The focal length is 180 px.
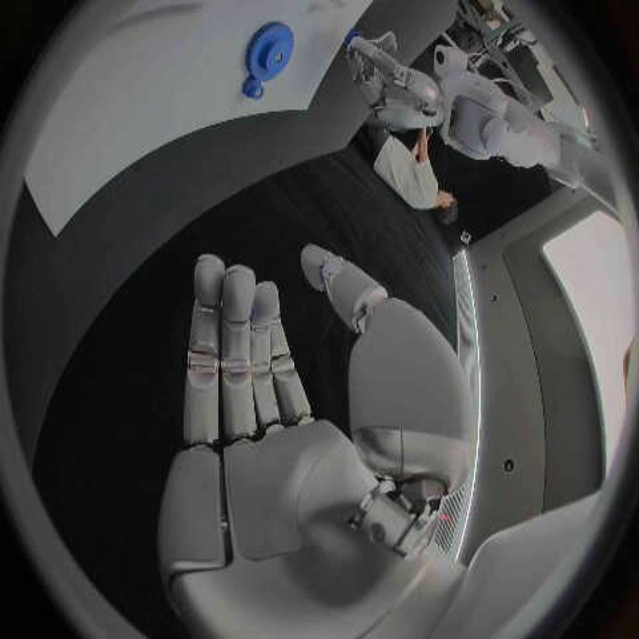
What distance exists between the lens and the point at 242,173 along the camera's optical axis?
0.294 meters

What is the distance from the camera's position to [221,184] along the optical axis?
10.37 inches

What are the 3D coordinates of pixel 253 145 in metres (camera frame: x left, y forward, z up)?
(0.107, 0.251, 0.243)

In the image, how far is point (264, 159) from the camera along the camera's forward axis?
0.312 meters

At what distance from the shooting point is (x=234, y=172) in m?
0.269

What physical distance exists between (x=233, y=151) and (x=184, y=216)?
117 millimetres

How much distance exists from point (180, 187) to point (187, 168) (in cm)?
2.5

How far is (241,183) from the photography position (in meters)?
0.313

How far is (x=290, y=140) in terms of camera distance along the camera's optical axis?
32.8 centimetres

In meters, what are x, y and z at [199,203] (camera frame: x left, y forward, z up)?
(0.196, 0.246, 0.157)

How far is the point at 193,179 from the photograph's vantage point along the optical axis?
0.195 meters

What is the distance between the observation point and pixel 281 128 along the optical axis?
0.268 m

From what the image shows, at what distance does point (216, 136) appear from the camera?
0.172m

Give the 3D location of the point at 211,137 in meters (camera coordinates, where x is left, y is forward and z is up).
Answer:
(0.134, 0.166, 0.188)

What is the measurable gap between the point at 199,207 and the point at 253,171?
132mm
